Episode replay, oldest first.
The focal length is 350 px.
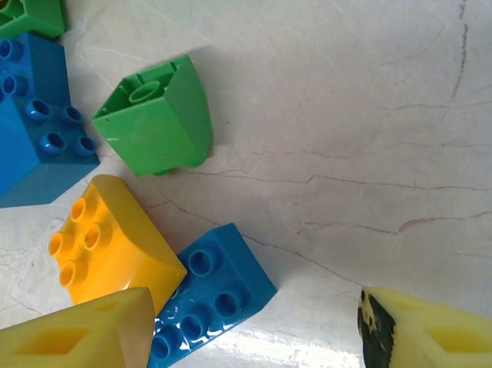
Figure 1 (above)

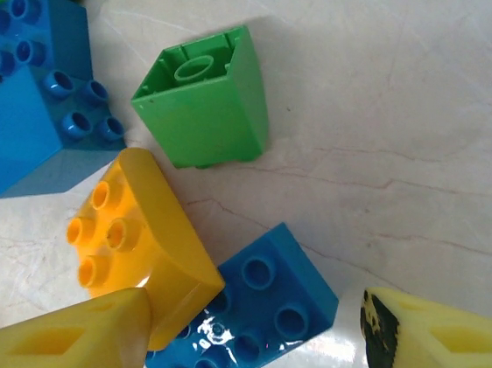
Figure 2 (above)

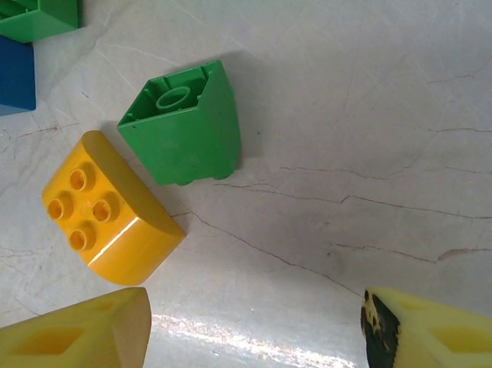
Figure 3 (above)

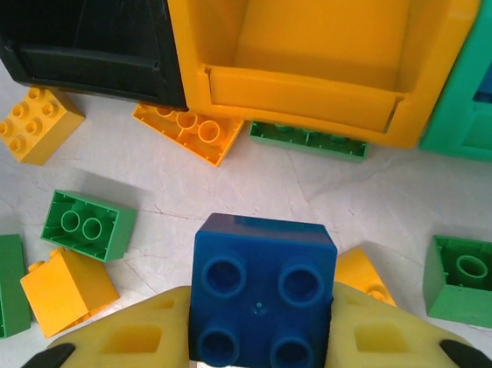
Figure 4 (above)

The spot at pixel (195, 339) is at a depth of 0.07 m.
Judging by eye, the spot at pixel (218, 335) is 0.08 m from the camera.
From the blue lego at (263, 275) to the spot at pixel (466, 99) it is 0.12 m.
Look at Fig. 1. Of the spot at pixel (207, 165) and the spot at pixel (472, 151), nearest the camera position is the spot at pixel (472, 151).
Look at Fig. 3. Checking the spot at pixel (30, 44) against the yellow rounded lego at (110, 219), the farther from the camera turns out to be the spot at pixel (30, 44).
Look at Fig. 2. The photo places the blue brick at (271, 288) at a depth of 0.10 m.
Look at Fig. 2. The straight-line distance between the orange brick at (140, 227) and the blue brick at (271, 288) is 0.04 m.
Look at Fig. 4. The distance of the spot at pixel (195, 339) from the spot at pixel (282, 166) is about 0.15 m.
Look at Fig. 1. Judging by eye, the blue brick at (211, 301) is 0.12 m from the camera.
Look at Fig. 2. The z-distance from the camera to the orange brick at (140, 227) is 0.10 m.
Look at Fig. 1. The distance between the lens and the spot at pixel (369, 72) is 0.12 m.
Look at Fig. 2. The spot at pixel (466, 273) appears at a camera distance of 0.10 m.
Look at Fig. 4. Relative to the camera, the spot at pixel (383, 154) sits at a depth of 0.20 m.
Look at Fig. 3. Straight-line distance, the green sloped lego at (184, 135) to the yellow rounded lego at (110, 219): 0.04 m.
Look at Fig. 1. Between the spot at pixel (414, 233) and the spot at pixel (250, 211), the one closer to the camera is the spot at pixel (414, 233).
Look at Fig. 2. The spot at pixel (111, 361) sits 0.07 m from the camera.
